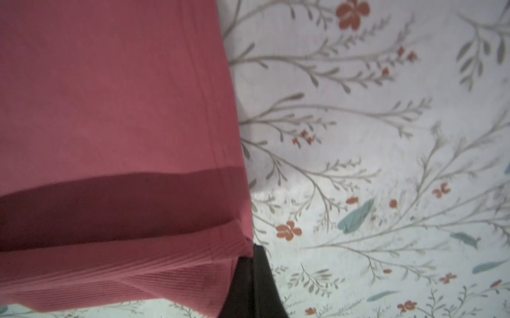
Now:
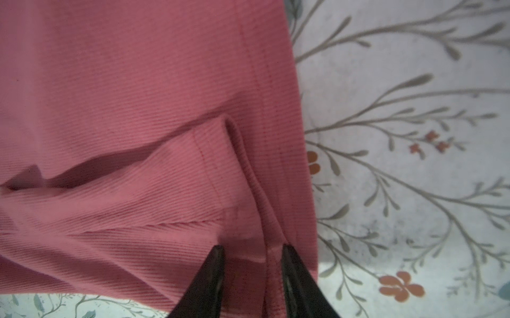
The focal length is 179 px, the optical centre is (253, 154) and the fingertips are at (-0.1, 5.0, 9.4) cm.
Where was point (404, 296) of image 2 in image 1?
[291, 237]
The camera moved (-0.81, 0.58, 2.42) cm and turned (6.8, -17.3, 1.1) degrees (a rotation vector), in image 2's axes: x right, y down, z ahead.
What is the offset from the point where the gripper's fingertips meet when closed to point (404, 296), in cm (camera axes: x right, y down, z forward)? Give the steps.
Match in image 1: (291, 237)
Lens distortion: small
Corrected for the turn = (291, 237) rotated by (-6.8, 17.3, -1.1) degrees = (361, 276)
Shift in x = 361 - 404 = -43 px
Pixels from centre = 361 - 253 = 108 px
Depth = (focal length * move right - pixels from centre * move ahead) / shift = (179 * (-0.81) - 108 * 2.42) / (-43) = (-144.99 - 261.36) / (-43) = -406.35 / (-43) = 9.5 cm
Right of the camera ≈ 8.1 cm
Down from the camera ≈ 7.1 cm
From the fingertips = (right, down, depth) - fingertips = (8.1, 7.1, 9.5) - (-0.1, 5.0, 9.4) = (8.2, 2.1, 0.1) cm
Between the fingers? no
